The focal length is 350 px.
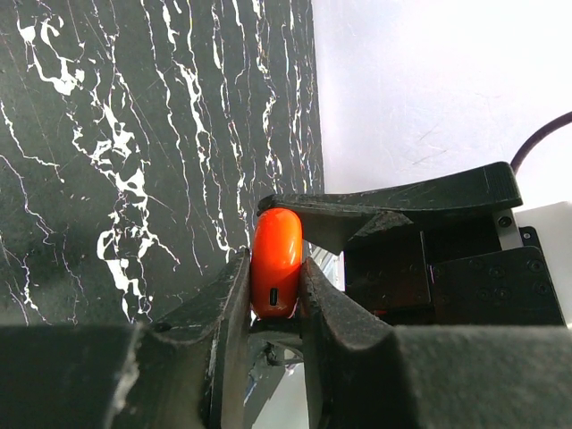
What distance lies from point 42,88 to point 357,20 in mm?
595

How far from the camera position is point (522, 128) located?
599mm

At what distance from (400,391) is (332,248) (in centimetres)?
17.8

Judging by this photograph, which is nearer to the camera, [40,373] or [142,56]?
[40,373]

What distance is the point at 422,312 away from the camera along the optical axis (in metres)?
0.185

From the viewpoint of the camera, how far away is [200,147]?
345 millimetres

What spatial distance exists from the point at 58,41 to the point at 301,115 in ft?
1.404

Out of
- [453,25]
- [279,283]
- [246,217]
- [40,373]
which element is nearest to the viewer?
[40,373]

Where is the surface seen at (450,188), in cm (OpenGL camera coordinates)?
(8.3, 1.4, -17.0)

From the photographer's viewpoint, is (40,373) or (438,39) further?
(438,39)

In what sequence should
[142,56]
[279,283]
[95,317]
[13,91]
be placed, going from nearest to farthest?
[279,283], [13,91], [95,317], [142,56]

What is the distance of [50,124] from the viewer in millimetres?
208

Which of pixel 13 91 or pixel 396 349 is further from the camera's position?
pixel 13 91

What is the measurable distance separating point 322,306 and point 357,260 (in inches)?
5.03

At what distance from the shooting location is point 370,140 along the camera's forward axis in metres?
0.704

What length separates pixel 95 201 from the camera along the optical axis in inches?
9.40

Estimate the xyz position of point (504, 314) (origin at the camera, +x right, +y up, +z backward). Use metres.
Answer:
(0.101, -0.044, -0.155)

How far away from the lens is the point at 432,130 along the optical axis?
656mm

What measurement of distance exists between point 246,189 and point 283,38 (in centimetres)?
25.0

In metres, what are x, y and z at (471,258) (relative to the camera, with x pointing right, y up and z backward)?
(0.095, -0.021, -0.171)

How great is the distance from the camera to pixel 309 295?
0.102 m

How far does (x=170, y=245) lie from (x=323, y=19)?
1.837 ft

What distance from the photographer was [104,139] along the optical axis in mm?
243
